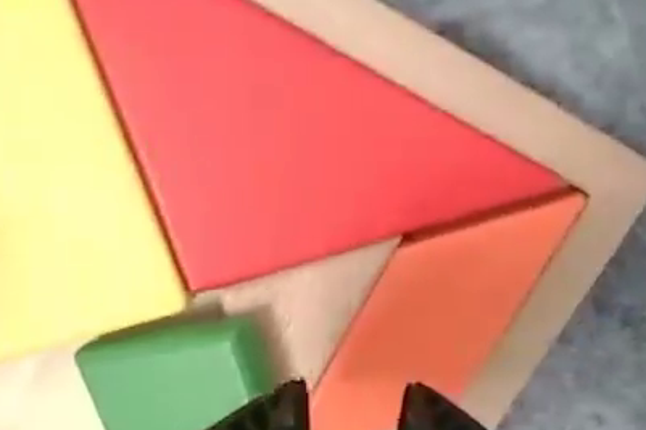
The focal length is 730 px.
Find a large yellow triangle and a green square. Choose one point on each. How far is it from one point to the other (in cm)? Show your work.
Large yellow triangle: pixel (13, 226), depth: about 12.9 cm
Green square: pixel (165, 385), depth: about 13.6 cm
Difference across the image: about 3.8 cm
Depth difference = 13.6 - 12.9 = 0.7 cm
Straight-line distance = sqrt(difference across the image^2 + depth difference^2) = sqrt(3.8^2 + 0.7^2) = 3.9 cm
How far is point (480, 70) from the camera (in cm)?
12.1
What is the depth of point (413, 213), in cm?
12.7
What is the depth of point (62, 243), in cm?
12.9
